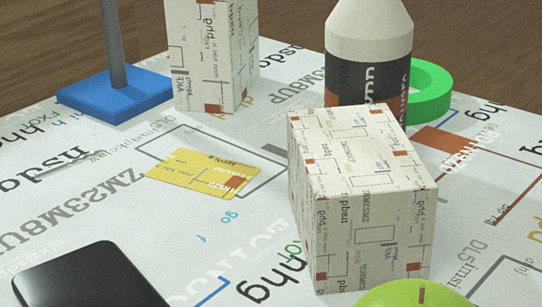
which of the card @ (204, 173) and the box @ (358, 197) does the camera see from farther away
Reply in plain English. The card is farther.
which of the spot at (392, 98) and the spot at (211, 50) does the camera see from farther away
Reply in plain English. The spot at (211, 50) is farther.
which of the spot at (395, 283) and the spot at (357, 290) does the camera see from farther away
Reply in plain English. The spot at (357, 290) is farther.
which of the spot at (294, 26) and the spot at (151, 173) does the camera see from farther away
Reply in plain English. The spot at (294, 26) is farther.
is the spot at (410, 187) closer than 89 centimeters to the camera yes
